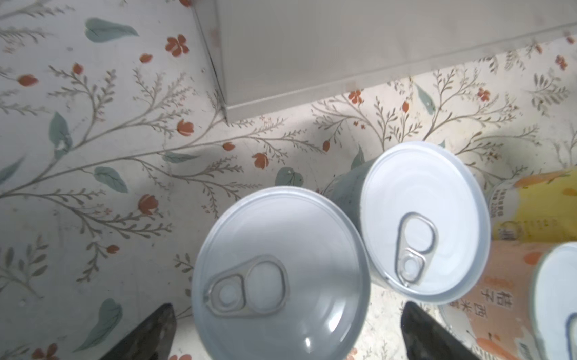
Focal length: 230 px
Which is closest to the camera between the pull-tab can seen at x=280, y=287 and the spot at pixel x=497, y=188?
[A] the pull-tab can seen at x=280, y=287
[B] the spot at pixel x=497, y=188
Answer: [A] the pull-tab can seen at x=280, y=287
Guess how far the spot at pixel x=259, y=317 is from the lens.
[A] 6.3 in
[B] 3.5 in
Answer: [B] 3.5 in
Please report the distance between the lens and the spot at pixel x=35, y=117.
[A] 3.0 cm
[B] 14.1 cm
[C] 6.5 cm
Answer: [B] 14.1 cm
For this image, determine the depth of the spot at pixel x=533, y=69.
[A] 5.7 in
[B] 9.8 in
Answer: [B] 9.8 in
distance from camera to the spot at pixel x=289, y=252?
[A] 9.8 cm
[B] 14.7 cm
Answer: [A] 9.8 cm
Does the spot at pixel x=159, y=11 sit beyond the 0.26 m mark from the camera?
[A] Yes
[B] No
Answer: [B] No
